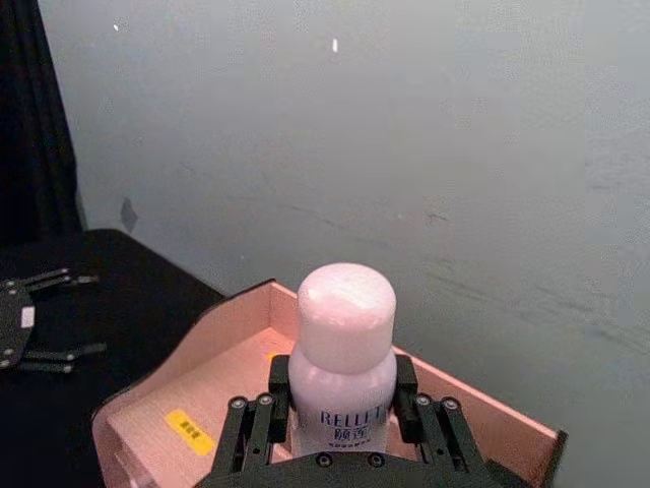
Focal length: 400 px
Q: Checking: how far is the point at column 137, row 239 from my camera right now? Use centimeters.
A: Approx. 78.8 centimeters
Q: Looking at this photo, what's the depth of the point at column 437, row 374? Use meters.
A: Approx. 0.302 meters
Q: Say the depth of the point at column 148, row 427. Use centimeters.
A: Approx. 30.1 centimeters
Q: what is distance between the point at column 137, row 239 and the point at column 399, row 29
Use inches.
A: Approx. 25.4 inches
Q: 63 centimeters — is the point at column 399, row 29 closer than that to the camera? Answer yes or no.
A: Yes
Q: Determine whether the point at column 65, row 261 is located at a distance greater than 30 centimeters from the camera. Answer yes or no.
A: Yes
